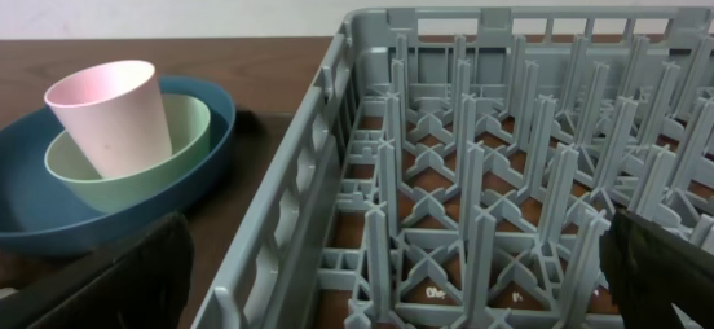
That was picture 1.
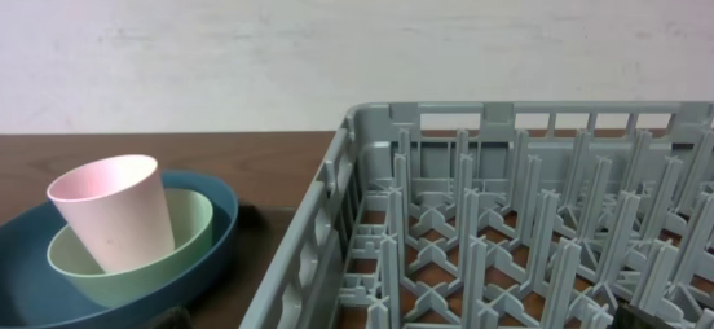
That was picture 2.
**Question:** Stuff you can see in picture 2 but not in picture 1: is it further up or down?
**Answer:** up

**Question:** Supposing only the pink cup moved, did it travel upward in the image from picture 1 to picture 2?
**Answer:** no

